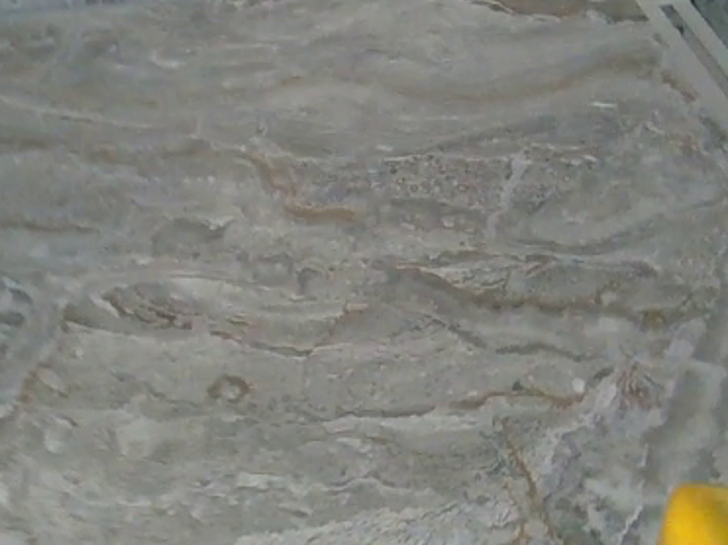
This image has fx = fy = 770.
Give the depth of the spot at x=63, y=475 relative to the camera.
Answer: Close to 10.1 inches.
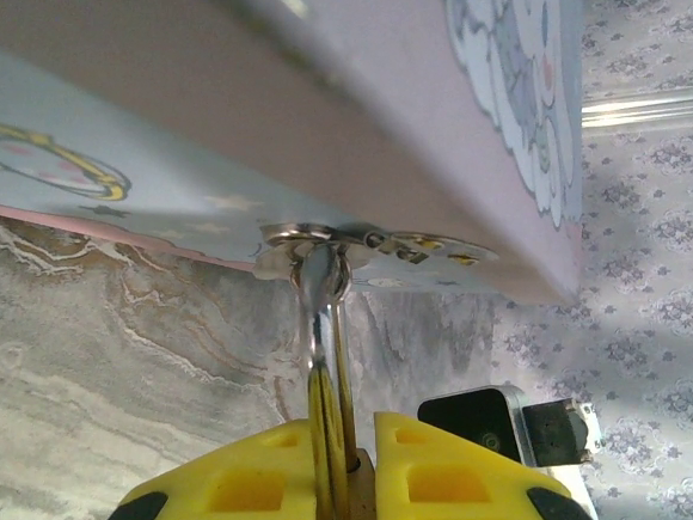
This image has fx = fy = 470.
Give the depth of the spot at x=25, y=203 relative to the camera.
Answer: Close to 2.9 inches.
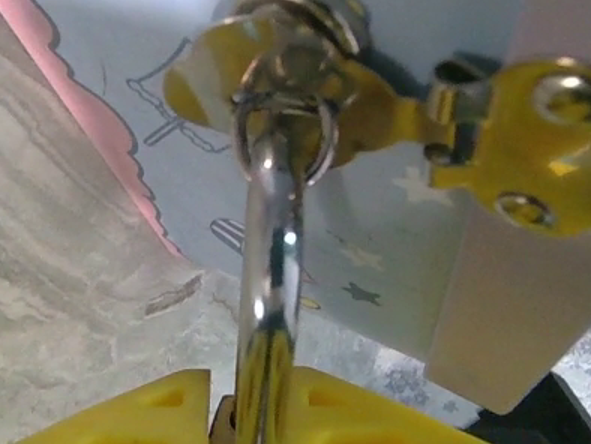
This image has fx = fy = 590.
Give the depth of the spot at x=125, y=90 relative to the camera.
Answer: Close to 3.3 inches.
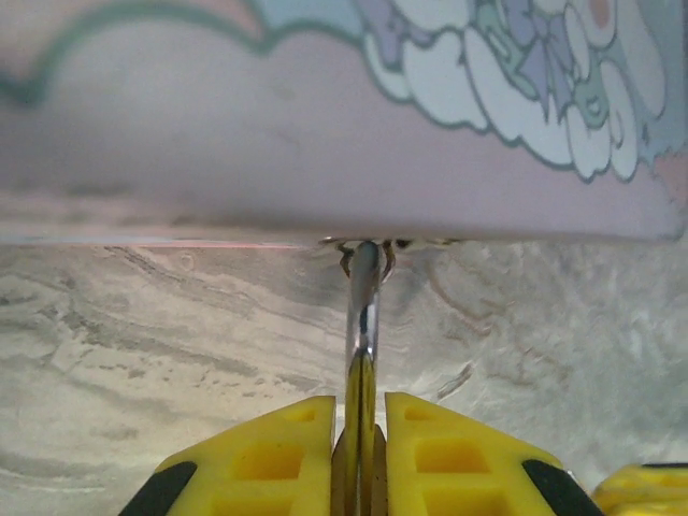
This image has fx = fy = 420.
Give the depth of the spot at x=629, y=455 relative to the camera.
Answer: Close to 11.9 inches.
